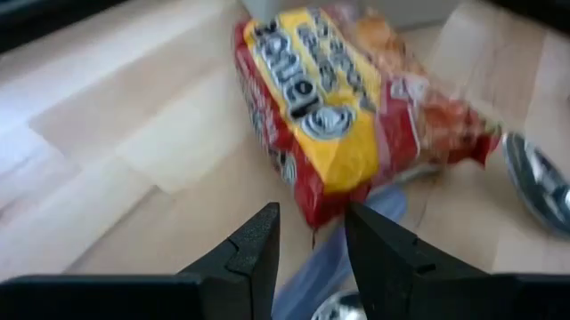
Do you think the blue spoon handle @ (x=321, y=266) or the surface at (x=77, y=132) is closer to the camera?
The blue spoon handle @ (x=321, y=266)
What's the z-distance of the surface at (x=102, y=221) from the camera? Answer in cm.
11.8 centimeters
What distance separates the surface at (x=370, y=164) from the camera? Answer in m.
0.112 meters
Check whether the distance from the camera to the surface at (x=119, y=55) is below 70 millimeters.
Nope
